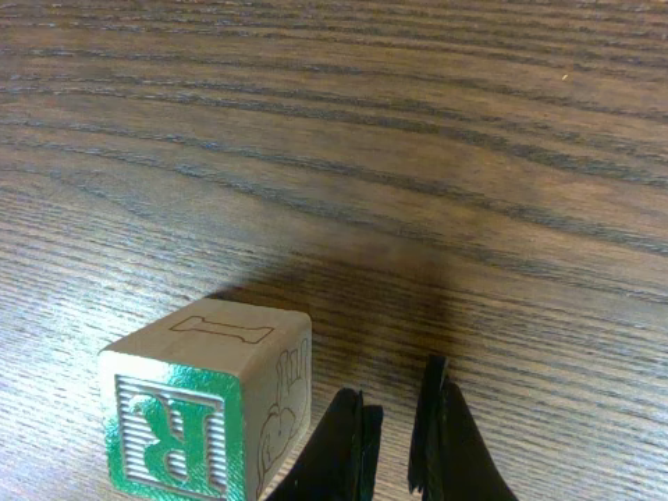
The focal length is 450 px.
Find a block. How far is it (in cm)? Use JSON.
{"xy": [208, 373], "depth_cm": 7.5}
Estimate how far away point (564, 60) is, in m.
0.080
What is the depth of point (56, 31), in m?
0.106
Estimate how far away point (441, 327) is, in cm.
9.5
